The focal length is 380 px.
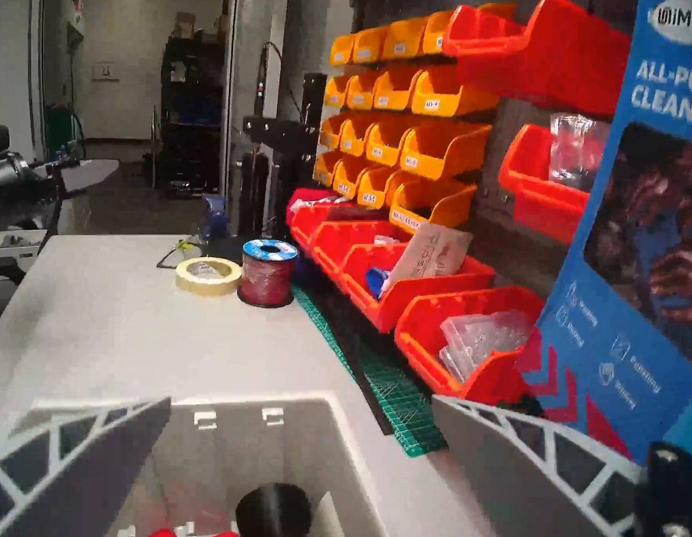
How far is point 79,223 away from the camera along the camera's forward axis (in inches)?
95.11

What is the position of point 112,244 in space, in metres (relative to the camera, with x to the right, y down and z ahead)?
(-0.494, -0.058, 0.749)

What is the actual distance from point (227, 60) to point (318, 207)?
1.77m

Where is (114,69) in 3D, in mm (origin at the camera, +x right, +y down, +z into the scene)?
(-2868, -2569, 4338)

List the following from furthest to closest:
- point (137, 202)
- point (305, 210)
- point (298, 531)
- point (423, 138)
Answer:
point (137, 202), point (305, 210), point (423, 138), point (298, 531)

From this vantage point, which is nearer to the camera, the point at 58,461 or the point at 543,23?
the point at 58,461

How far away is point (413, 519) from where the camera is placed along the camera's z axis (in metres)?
0.31

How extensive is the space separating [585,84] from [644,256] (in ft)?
0.74

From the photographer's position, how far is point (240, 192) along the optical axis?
2.789 feet

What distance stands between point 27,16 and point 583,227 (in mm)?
2699

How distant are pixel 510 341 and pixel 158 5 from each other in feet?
18.72

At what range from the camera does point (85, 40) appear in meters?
4.07

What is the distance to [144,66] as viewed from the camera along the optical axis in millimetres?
4452

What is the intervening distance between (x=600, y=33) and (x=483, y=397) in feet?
1.04

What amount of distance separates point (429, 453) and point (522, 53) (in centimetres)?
36.9

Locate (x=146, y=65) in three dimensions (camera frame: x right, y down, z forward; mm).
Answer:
(-2485, -2623, 4460)

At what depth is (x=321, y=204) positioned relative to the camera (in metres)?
0.66

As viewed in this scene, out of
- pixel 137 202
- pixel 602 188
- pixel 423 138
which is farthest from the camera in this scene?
pixel 137 202

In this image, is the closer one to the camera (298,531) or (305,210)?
(298,531)

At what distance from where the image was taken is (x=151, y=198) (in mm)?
3866

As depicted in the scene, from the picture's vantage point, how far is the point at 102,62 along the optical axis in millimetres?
4247

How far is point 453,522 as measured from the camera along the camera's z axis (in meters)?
0.31

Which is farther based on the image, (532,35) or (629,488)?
(532,35)
